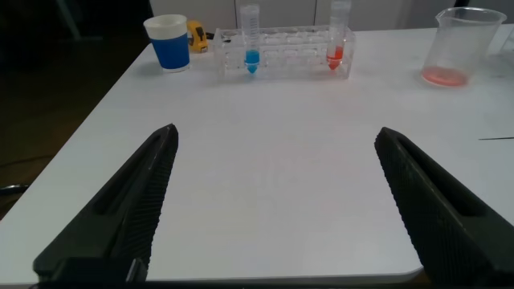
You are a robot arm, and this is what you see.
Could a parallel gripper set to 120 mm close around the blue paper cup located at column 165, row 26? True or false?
True.
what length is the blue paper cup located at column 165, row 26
10.6 cm.
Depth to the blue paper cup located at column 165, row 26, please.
45.0 cm.
